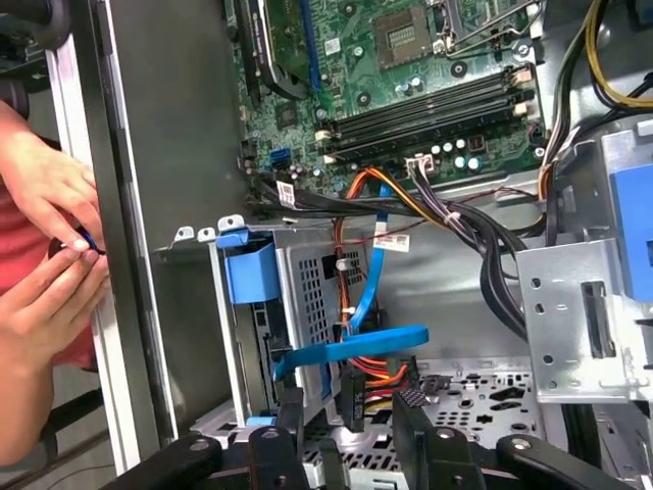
Prompt: What distance is the spot at (609,360) from the camera at? Tell me briefly.
Response: I'd estimate 14.8 cm.

Prompt: is the spot at (82,365) more distant from the lens than the spot at (130,101)
(yes/no)
Response: yes

Prompt: Range to the spot at (156,343)? Tell me briefly.
Response: I'd say 23.7 cm.

Prompt: At what distance from the camera does the spot at (601,168) appear? Tell me briefly.
Response: 15.3 cm.

Prompt: Could you estimate how far the spot at (631,421) is from the camera? Tell me briefly.
Response: The camera is 16.2 cm from the spot at (631,421).

Prompt: I want to know how far the spot at (156,343) is from the spot at (24,57). Tell me briefly.
Response: 196.7 cm or so.

Prompt: What depth does the camera see the spot at (24,57) at? Tell me briefly.
Response: Around 162.6 cm.

